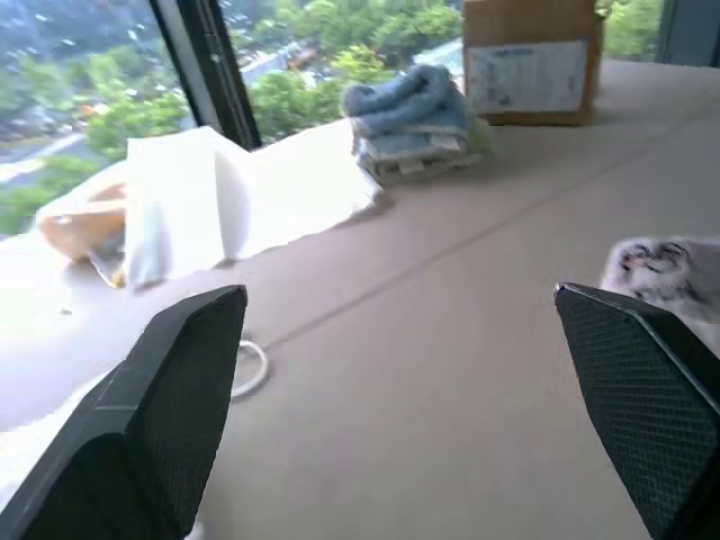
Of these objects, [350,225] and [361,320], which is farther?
[350,225]

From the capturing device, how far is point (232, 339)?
92 mm

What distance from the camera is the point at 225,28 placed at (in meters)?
0.739

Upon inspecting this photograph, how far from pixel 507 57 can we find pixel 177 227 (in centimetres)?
39.4

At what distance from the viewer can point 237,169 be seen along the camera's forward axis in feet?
1.602

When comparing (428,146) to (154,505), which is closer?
(154,505)

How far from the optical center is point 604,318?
81 millimetres

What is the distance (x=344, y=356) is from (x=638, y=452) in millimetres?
209

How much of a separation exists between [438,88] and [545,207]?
15.9cm

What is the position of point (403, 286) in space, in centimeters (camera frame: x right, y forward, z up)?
(3.0, 31.7, -0.9)

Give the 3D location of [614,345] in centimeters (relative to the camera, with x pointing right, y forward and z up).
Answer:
(4.5, 7.7, -1.3)

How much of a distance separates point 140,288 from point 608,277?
1.163ft

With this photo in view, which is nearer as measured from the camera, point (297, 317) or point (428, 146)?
point (297, 317)

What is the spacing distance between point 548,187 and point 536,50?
180mm

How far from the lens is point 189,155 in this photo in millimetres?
474

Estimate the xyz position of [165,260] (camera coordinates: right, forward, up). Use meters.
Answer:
(-0.175, 0.399, 0.012)

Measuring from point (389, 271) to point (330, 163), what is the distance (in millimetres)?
217

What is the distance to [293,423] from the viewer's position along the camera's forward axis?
238 mm

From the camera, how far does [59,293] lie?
1.318ft

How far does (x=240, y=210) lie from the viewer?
0.444 meters

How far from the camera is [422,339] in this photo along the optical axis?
271mm

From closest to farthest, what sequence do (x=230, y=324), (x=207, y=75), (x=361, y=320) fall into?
(x=230, y=324), (x=361, y=320), (x=207, y=75)

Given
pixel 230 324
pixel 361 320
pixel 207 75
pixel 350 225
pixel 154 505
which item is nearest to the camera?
pixel 154 505
